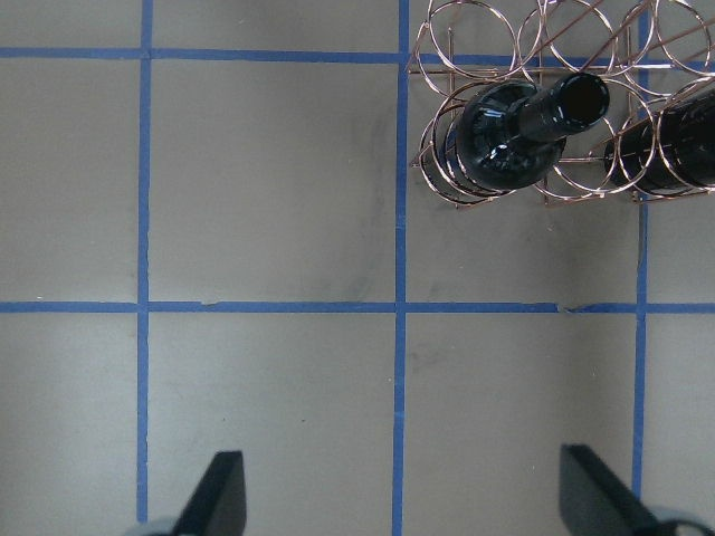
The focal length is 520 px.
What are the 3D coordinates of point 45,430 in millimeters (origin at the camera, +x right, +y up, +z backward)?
(-304, -158, -490)

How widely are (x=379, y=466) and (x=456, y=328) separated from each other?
15.4cm

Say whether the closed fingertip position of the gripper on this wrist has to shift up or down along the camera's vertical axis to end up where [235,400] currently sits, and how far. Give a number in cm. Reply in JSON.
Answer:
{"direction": "down", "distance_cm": 7.1}

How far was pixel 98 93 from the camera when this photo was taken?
0.48m

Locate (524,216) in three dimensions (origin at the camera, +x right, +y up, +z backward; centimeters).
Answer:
(15.6, 4.7, -50.3)

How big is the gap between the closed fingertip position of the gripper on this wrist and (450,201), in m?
0.32

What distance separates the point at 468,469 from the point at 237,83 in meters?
0.43

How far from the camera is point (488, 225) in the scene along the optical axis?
1.647 feet

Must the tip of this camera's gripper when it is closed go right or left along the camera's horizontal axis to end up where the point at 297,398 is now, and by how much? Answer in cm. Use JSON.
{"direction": "left", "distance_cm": 7.5}

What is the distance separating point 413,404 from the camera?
0.50 metres

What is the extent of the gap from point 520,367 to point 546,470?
106 mm

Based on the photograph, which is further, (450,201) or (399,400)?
(399,400)

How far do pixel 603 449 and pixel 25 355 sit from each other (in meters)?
0.57

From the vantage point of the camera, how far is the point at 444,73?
496 mm

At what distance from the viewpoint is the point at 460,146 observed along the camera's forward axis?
1.150 feet

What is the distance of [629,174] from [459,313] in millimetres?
196

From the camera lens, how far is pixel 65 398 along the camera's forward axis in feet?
1.61

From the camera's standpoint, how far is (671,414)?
51.4cm

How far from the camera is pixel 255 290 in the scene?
495 millimetres

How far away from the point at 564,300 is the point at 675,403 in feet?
0.51

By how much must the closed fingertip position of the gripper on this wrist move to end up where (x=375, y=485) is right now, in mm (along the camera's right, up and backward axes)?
(1, -155, -344)

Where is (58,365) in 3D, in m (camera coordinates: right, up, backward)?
(-0.290, -0.096, -0.489)

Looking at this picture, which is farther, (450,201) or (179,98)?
(179,98)

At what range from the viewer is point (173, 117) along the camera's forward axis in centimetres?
48.8
